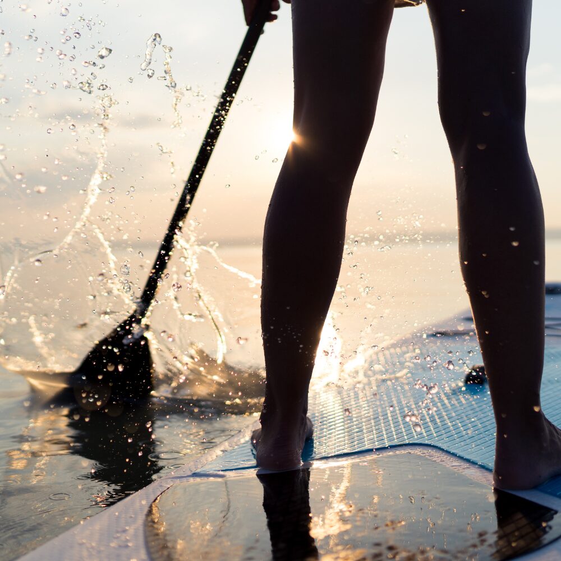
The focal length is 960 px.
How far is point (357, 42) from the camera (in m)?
1.084
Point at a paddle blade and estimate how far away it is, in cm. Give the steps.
Position in the image: (115, 369)
Edges: (83, 407), (145, 334)
Size in the image = sqrt((145 - 83)^2 + (407 - 334)^2) = 96 px
Physical size ≈ 18.0 cm
Depth = focal length * physical size / size in the image = 960 * 18.0 / 96 = 180.0 cm
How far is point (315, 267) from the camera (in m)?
1.112
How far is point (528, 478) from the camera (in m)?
1.048
